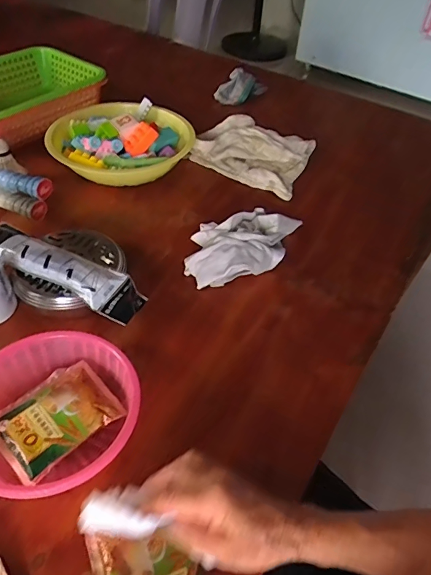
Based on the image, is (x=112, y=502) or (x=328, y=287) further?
(x=328, y=287)

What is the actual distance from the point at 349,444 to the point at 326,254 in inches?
48.30

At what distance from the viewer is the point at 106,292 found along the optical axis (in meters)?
0.520

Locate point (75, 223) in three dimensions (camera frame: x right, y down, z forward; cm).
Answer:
(-21.9, -10.1, 67.9)

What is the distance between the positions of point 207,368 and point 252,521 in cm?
20.5

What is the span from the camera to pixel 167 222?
66.8 cm

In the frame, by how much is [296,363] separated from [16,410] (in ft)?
1.054

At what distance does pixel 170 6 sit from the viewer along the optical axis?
1.730 metres

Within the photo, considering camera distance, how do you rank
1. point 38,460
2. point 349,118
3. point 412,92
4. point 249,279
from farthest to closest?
point 412,92 > point 349,118 > point 249,279 > point 38,460

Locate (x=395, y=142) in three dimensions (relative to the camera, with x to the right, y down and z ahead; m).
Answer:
(0.396, -0.320, 0.955)

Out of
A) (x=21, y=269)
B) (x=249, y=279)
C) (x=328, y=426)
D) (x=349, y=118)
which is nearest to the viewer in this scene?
(x=328, y=426)

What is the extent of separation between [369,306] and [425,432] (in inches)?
50.50

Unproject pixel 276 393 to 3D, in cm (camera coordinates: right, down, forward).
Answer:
(7.2, 12.5, 51.1)

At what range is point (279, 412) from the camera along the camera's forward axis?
49.7 centimetres

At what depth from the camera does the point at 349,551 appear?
0.340 m

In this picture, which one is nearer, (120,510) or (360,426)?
(120,510)

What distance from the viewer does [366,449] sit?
1.630 m

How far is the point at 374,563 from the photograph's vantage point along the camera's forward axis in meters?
0.340

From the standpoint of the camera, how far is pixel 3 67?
0.895 meters

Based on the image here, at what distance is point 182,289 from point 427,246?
42.9cm

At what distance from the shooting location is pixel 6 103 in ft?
3.030

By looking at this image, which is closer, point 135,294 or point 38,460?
point 38,460

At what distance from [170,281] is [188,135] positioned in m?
0.336
